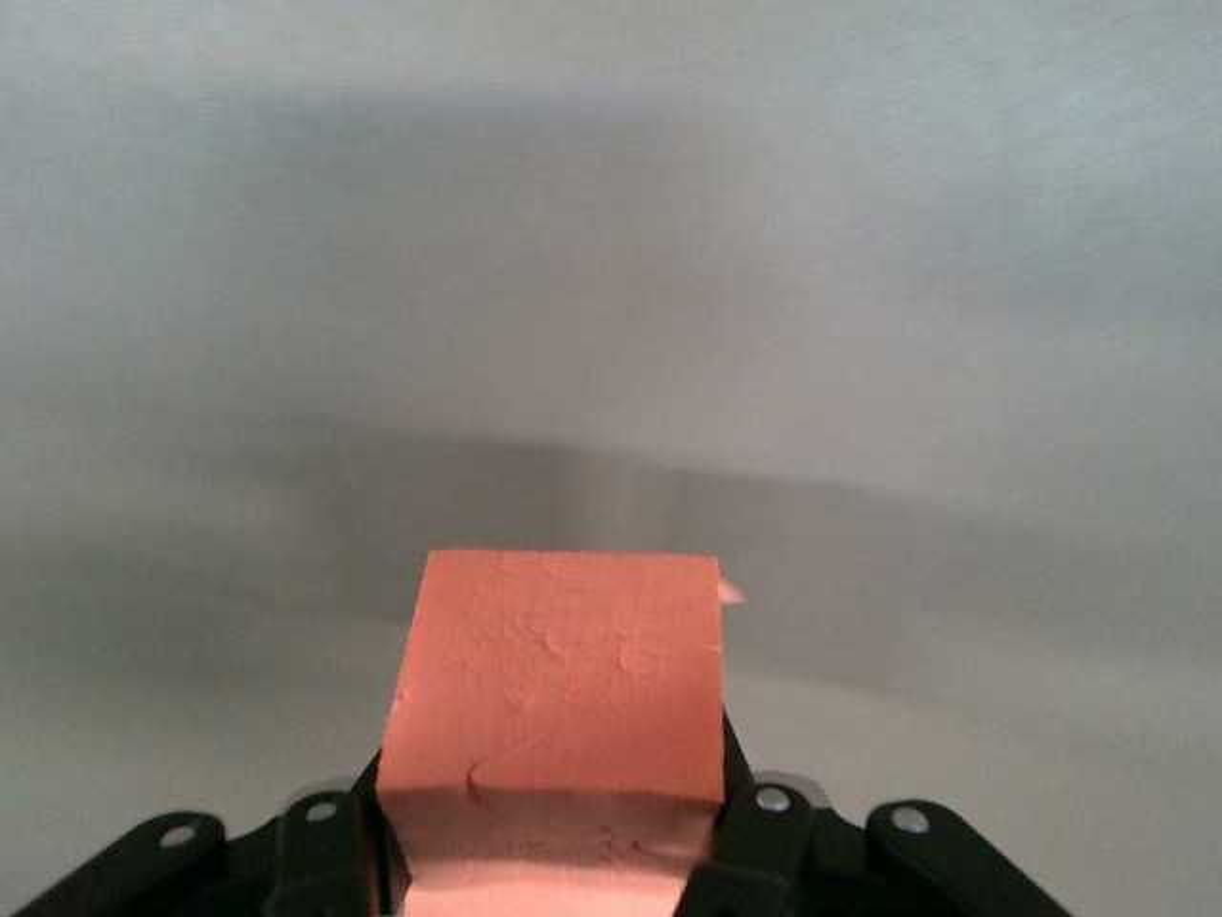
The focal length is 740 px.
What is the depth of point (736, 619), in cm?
26.0
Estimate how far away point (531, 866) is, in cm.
13.2
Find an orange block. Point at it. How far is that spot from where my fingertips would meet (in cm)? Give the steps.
Where the fingertips would meet: at (567, 730), depth ≈ 16.4 cm
Orange block: at (548, 782), depth ≈ 12.5 cm
Ahead = object depth − fingertip depth = 12.5 − 16.4 = -3.9 cm
Right of the fingertips ≈ -0.1 cm
Down from the fingertips ≈ -0.5 cm
Total distance = √(ahead² + right² + down²) = √((-3.9)² + (-0.1)² + (-0.5)²) = 3.9 cm
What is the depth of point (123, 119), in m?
0.213
